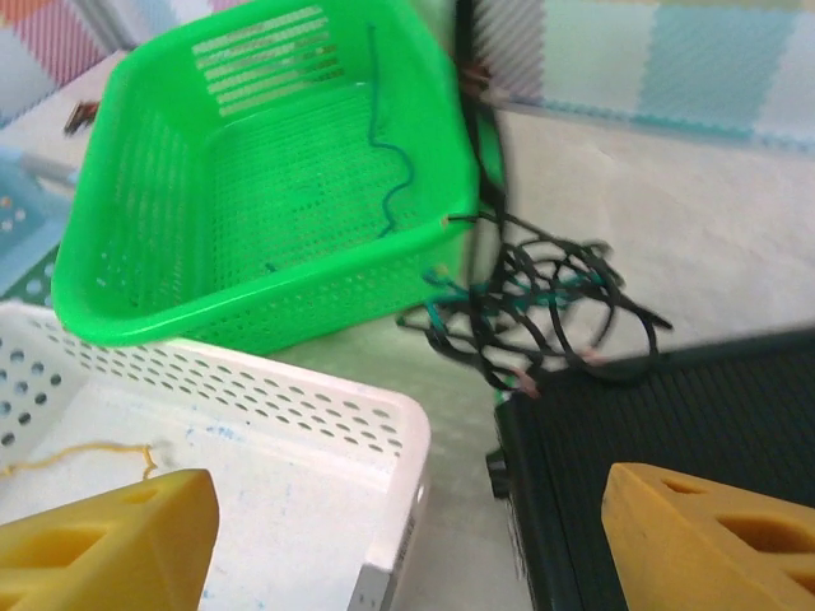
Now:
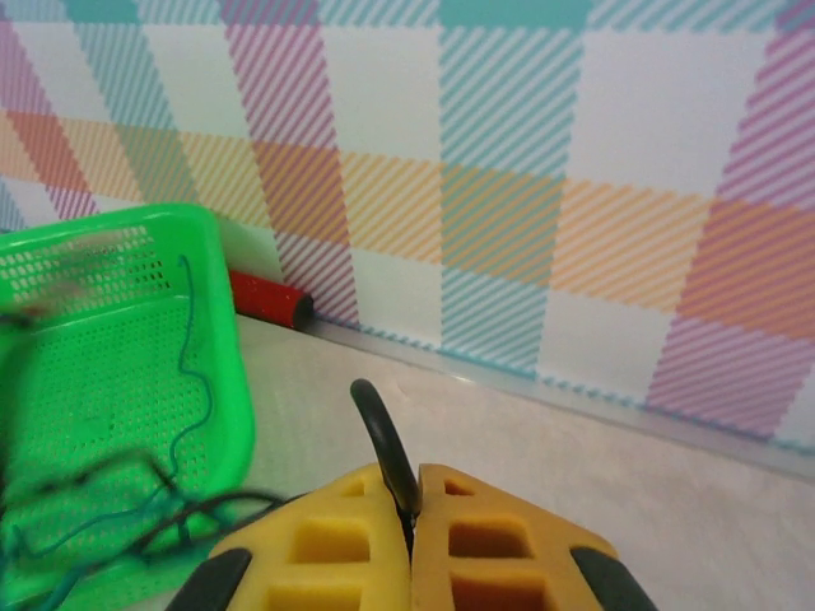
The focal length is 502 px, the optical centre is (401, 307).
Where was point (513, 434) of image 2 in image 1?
[735, 183]
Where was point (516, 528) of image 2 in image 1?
on the gripper
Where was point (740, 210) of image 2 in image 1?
out of view
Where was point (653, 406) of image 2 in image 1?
out of view
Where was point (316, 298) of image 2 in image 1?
[494, 73]
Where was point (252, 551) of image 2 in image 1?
on the gripper
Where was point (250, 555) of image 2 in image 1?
on the gripper
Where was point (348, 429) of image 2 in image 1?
[552, 186]
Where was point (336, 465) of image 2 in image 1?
[546, 215]
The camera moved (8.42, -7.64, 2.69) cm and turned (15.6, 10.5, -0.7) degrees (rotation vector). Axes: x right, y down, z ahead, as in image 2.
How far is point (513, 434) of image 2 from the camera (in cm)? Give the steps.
Same point in image 1: (735, 183)
Lens distortion: small
With the camera's turn undone = (735, 183) rotated by (-15.6, -10.5, 0.7) degrees = (609, 330)
Disparity in y = 330 - 434 = -104 px
Pixels from centre = 330 - 307 = 23 px
Depth = (focal length * move down - pixels from centre * move ahead) / disparity = (502 * (-7.64) - 23 * 2.69) / (-104) = (-3835.28 - 61.87) / (-104) = -3897.15 / (-104) = 37.5 cm
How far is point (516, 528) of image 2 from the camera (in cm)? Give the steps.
Same point in image 1: it moves with the camera, so can't triangulate
Estimated depth ≈ 7.0 cm
